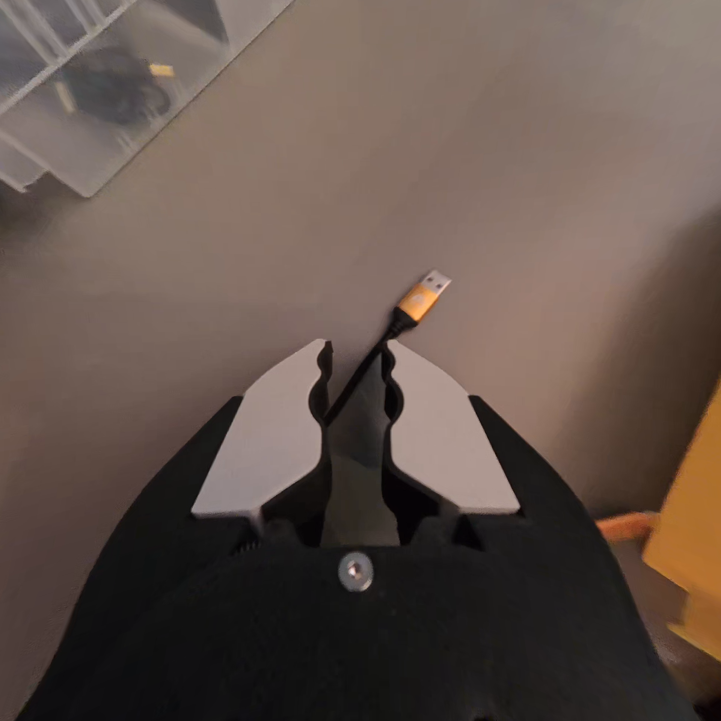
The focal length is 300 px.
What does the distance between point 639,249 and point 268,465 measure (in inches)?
8.59

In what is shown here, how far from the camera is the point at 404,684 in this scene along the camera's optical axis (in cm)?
3.9

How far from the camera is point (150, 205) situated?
0.179 m

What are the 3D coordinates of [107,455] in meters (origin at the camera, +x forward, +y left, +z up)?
(0.147, 0.123, -0.046)

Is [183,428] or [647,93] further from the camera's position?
[647,93]

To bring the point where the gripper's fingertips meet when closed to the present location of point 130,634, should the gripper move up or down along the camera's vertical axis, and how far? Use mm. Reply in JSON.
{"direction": "down", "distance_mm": 46}

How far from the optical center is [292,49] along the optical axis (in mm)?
204

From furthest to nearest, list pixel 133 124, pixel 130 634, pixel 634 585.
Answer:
1. pixel 133 124
2. pixel 634 585
3. pixel 130 634

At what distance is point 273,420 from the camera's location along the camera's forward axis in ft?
0.282

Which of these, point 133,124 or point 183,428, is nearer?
point 183,428

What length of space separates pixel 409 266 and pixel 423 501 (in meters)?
0.132

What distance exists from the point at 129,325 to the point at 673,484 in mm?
277

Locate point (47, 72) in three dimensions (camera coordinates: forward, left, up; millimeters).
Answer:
(134, 139, 128)

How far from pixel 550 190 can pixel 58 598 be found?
320 millimetres

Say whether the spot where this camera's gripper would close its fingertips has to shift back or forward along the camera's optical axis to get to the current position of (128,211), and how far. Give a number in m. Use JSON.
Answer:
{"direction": "forward", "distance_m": 0.033}

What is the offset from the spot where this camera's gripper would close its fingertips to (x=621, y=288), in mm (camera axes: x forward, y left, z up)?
(17, -142, 32)

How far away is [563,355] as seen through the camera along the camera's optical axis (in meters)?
0.155

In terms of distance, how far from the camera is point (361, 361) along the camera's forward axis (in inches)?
6.16

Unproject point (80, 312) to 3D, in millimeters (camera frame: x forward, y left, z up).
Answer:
(164, 151, 26)

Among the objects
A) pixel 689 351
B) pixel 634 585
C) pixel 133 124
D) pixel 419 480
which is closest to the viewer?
pixel 419 480

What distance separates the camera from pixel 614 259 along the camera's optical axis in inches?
6.55

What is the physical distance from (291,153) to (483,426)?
7.62 inches

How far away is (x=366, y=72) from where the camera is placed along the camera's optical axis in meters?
0.199

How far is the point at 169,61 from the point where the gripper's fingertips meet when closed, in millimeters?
197

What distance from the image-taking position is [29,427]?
15.0 centimetres

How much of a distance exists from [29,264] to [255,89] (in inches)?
6.77
